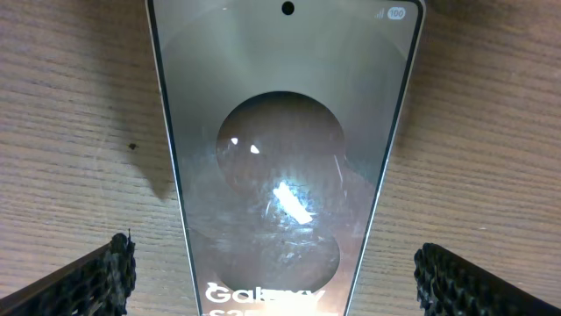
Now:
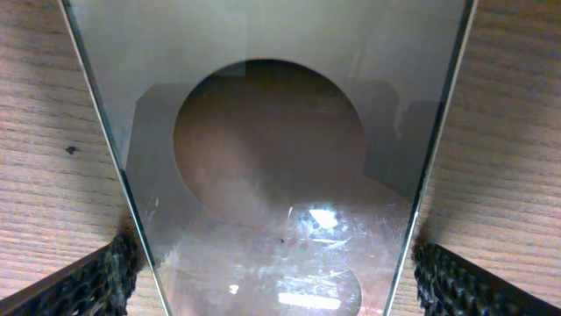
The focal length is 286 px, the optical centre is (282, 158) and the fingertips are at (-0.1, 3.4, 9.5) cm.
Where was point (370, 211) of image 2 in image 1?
[347, 193]
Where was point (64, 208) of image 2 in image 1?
[118, 190]
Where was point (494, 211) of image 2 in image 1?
[432, 194]
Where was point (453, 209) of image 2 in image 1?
[404, 193]
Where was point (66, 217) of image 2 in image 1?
[118, 197]
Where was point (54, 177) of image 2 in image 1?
[115, 167]
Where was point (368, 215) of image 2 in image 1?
[346, 195]
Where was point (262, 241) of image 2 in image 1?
[271, 214]
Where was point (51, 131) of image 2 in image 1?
[119, 132]
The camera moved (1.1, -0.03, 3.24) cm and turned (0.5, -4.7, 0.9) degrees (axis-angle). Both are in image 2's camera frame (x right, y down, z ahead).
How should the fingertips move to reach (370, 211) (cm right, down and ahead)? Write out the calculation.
In image 1: (347, 193)
Lens distortion: small
Corrected for the turn = (347, 193) rotated by (-0.5, 4.7, -0.9) degrees = (373, 195)
Shift in y = 195 - 211 = -16 px
Pixels from centre = 195 - 158 = 37 px
Depth = (focal length × move down - pixels from centre × move ahead) / shift = (286 × (-0.03) - 37 × 3.24) / (-16) = (-8.58 - 119.88) / (-16) = -128.46 / (-16) = 8.0 cm
Right of the camera = (x - centre x) × depth / focal length = (370 - 282) × 8.0 / 286 = 2.5 cm
Down from the camera = (y - centre y) × depth / focal length = (211 - 158) × 8.0 / 286 = 1.5 cm
From the fingertips = (right, down, depth) - fingertips = (2.5, 1.5, 8.0) - (-0.1, 3.4, 9.5) = (2.6, -1.9, -1.5) cm
Would the fingertips close on that exact spot? no
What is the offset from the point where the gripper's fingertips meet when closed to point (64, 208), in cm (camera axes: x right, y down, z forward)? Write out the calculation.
In image 1: (118, 190)
Lens distortion: small
Corrected for the turn = (118, 190) rotated by (-0.5, 4.7, -0.9) degrees = (148, 193)
Shift in x = 148 - 64 = 84 px
Pixels from centre = 148 - 282 = -134 px
Depth = (focal length × move right - pixels from centre × move ahead) / shift = (286 × 1.1 - (-134) × 3.24) / 84 = (314.6 - (-434.16)) / 84 = 748.76 / 84 = 8.9 cm
Right of the camera = (x - centre x) × depth / focal length = (64 - 282) × 8.9 / 286 = -6.8 cm
Down from the camera = (y - centre y) × depth / focal length = (208 - 158) × 8.9 / 286 = 1.6 cm
From the fingertips = (right, down, depth) - fingertips = (-6.8, 1.6, 8.9) - (-0.1, 3.4, 9.5) = (-6.7, -1.8, -0.6) cm
Would the fingertips close on that exact spot? no
